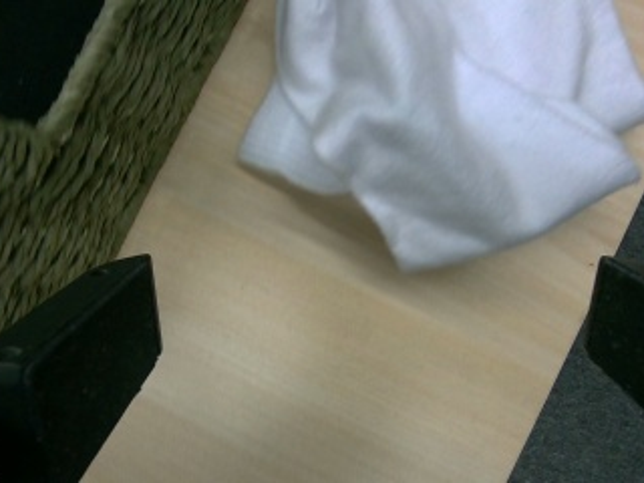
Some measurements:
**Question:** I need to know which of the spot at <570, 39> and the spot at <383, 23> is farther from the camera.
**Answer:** the spot at <570, 39>

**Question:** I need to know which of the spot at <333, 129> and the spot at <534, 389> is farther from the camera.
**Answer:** the spot at <534, 389>

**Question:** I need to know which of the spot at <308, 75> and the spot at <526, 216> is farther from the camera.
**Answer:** the spot at <308, 75>

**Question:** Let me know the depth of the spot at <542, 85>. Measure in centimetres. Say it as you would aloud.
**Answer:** fifteen centimetres

